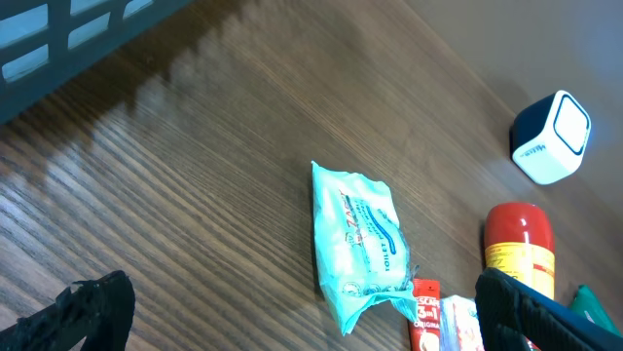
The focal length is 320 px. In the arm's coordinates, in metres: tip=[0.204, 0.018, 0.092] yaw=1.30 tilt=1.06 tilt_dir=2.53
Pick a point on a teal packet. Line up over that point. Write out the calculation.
Teal packet: at (362, 249)
Where the gripper would land: (208, 316)
Error right in the picture ~ 0.084 m
Error up in the picture ~ 0.043 m
Picture right, in the arm's axes = (cos(yaw), sin(yaw)) = (cos(1.30), sin(1.30)) = (0.267, 0.964)
Picture up, in the arm's axes = (-sin(yaw), cos(yaw)) = (-0.964, 0.267)
Move = error right * picture right + error up * picture up = 0.084 * (0.267, 0.964) + 0.043 * (-0.964, 0.267) = (-0.019, 0.092) m
Target = tip + move = (0.204, 0.018) + (-0.019, 0.092) = (0.185, 0.110) m
Length of the move = sqrt((-0.019)**2 + 0.092**2) = 0.094 m
Lined up already (within 0.02 m)? 0.094 >= 0.02, so no
